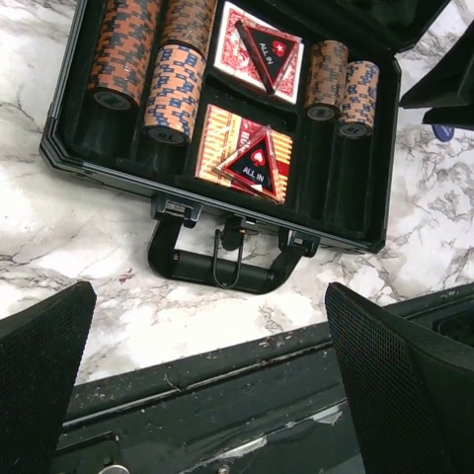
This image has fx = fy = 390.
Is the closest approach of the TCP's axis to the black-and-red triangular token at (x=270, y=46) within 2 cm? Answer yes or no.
No
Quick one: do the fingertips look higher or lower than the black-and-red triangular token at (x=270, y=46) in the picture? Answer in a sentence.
In the picture, the fingertips appear lower than the black-and-red triangular token at (x=270, y=46).
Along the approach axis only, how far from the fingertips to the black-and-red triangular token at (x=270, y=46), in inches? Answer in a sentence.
The axial distance from the jaws to the black-and-red triangular token at (x=270, y=46) is 11 in.
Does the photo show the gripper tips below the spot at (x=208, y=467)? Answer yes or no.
No.
